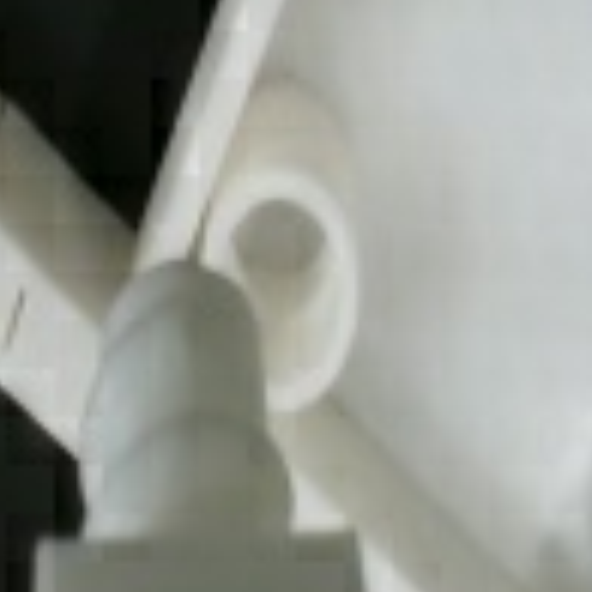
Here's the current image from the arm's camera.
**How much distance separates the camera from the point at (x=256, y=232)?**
Approximately 22.8 cm.

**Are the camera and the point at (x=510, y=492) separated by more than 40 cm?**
no

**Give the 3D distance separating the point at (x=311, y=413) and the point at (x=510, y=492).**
5.4 cm or so.

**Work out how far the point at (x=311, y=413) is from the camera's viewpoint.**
Depth: 23.1 cm.

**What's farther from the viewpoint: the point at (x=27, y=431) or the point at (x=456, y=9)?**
Farther: the point at (x=27, y=431)

